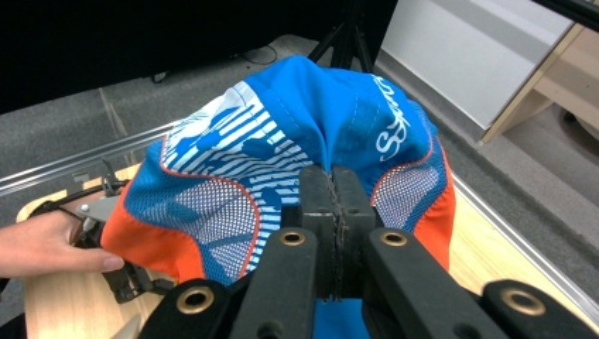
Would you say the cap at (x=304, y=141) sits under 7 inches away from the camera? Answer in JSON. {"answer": true}
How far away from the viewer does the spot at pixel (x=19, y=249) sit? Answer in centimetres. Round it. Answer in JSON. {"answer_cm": 30}
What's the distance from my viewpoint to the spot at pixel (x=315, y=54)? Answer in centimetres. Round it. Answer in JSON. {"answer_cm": 146}
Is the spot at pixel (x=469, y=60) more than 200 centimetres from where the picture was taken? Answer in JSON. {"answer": false}
